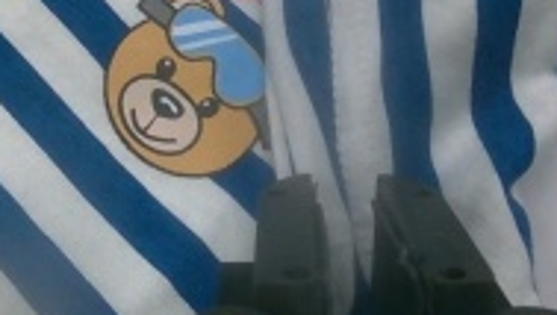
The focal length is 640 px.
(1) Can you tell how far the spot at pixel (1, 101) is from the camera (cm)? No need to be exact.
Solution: About 12 cm
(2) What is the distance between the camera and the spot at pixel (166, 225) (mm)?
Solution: About 113 mm
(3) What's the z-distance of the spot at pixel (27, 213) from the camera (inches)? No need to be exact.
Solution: About 4 in
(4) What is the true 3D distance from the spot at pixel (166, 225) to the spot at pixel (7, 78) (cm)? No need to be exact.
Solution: About 4 cm
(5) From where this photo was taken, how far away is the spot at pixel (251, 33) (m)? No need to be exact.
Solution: About 0.13 m
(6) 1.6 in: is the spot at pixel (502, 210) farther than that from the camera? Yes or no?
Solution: Yes
